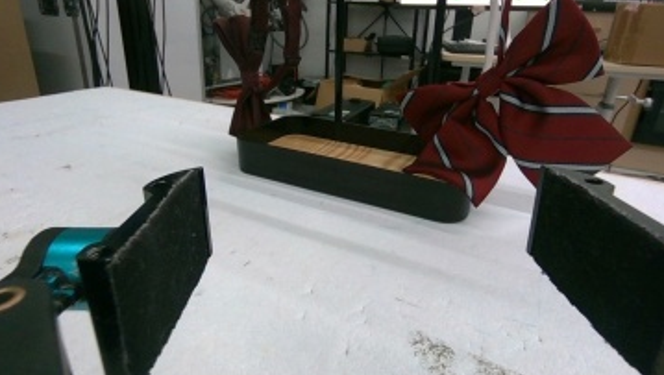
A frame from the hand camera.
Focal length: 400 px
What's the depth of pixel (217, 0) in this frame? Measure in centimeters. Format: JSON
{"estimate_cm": 258.7}

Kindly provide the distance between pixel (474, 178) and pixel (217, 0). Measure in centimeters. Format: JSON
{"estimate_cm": 275.9}

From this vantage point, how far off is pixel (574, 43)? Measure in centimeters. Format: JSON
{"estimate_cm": 24.4}

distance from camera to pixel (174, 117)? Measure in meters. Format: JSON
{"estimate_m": 0.501}

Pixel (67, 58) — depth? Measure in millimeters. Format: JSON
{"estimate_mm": 1962}

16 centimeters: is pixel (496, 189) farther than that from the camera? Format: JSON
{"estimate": true}

